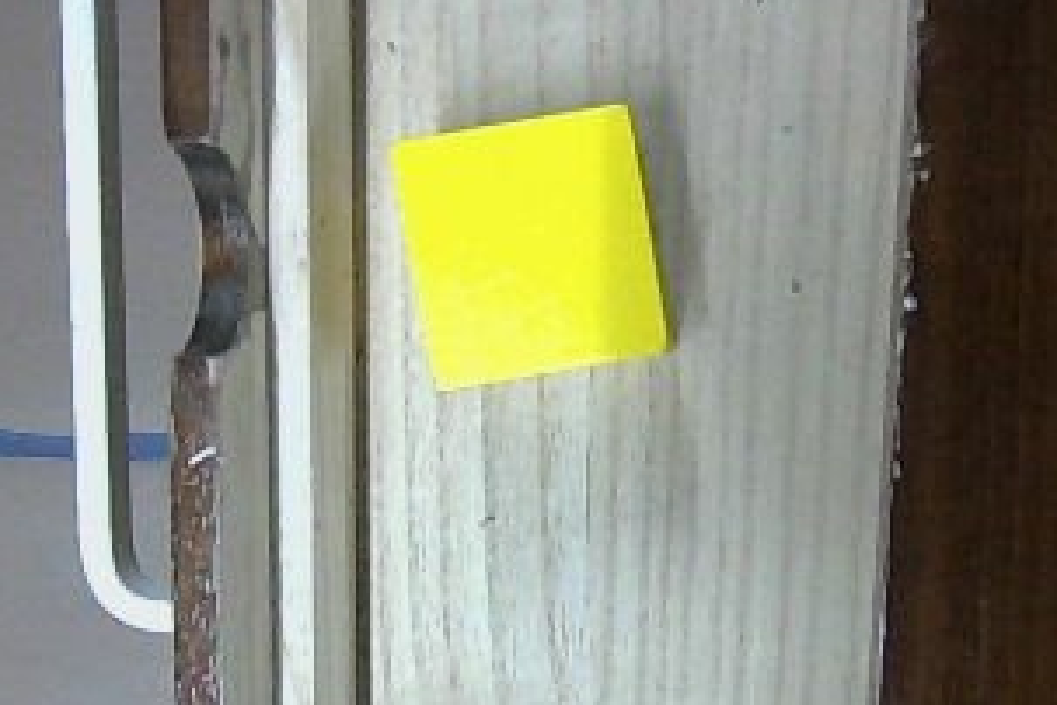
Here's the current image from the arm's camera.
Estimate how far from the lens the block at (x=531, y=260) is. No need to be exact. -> About 33 centimetres.
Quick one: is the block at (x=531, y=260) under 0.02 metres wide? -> No.
